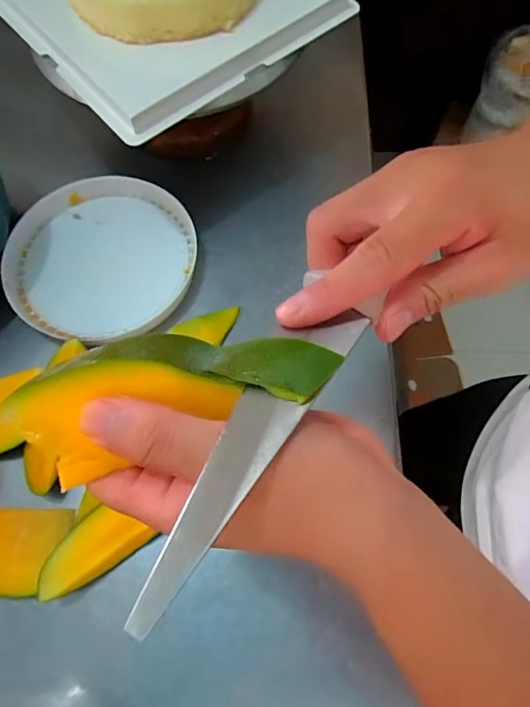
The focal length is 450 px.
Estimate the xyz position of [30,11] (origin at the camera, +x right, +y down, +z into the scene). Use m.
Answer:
(-0.233, -0.339, 0.434)

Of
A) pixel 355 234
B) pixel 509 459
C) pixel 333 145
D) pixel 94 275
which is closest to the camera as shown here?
pixel 355 234

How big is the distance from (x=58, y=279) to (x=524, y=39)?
1277mm

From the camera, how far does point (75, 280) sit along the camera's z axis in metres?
0.48

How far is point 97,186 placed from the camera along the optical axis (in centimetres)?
51.5

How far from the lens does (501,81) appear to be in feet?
3.59

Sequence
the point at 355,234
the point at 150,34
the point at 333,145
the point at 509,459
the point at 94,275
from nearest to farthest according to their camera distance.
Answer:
the point at 355,234 → the point at 509,459 → the point at 150,34 → the point at 94,275 → the point at 333,145

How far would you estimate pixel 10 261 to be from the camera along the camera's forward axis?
483mm

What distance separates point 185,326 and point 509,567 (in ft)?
1.11

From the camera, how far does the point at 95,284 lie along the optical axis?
1.596 ft

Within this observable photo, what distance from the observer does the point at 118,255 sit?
19.70 inches

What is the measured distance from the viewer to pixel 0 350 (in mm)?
458

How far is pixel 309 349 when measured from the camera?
0.16 metres

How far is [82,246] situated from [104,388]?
0.40m

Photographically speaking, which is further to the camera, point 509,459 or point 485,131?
point 485,131

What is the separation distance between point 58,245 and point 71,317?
0.10 m

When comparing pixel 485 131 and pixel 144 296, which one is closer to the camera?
pixel 144 296

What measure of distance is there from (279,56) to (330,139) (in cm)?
21.7

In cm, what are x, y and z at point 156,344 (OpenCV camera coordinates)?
(-3.9, -0.3, 15.9)

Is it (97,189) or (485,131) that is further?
(485,131)

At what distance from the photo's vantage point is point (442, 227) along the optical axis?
6.59 inches

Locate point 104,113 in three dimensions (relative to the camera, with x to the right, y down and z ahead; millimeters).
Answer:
(-146, -217, 399)

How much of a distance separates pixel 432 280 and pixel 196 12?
0.37 m
